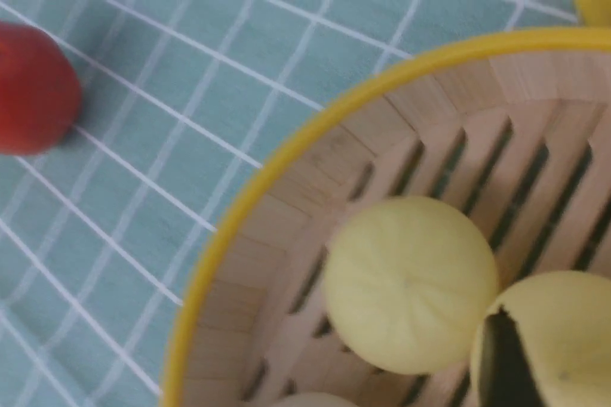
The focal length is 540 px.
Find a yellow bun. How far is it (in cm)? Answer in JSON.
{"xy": [411, 272], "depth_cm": 15.8}
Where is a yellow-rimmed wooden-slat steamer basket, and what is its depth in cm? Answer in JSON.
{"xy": [562, 127], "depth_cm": 18.1}
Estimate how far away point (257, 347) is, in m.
0.207
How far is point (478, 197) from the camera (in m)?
0.192
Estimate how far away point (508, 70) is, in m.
0.169
